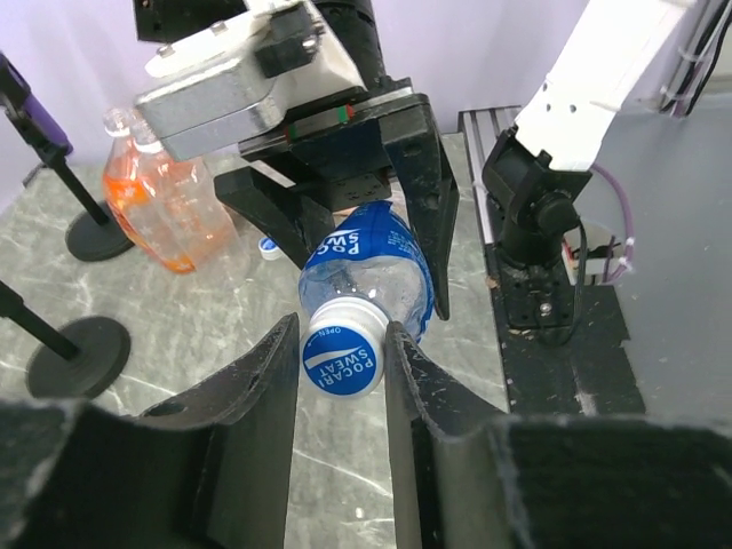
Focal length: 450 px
Input: If the true camera distance of the bottle at (364, 279) were mistakenly recorded as the distance of the white cap at (341, 343), would the recorded value for the white cap at (341, 343) be too high or too low?
Output: too high
Input: If the camera were focused on the white cap at (341, 343), would switching to the bottle at (364, 279) mean focusing nearer?
Output: no
